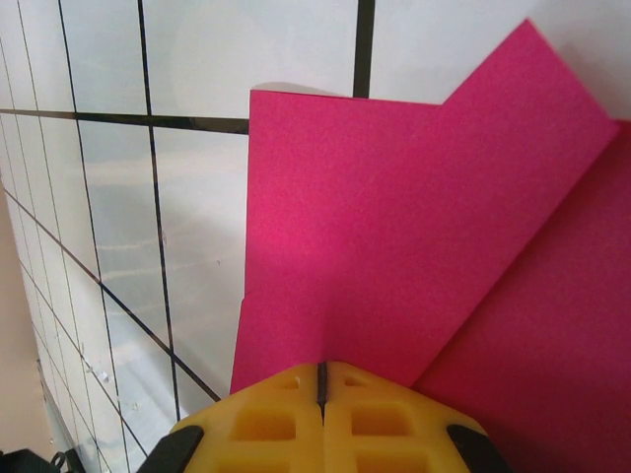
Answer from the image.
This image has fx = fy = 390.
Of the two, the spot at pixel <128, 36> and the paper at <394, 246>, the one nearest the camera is the paper at <394, 246>.
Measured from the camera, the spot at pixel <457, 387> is 7 cm away.
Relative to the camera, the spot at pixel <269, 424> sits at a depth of 7 cm.
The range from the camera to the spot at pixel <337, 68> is 8 cm.
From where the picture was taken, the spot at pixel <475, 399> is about 7 cm away.
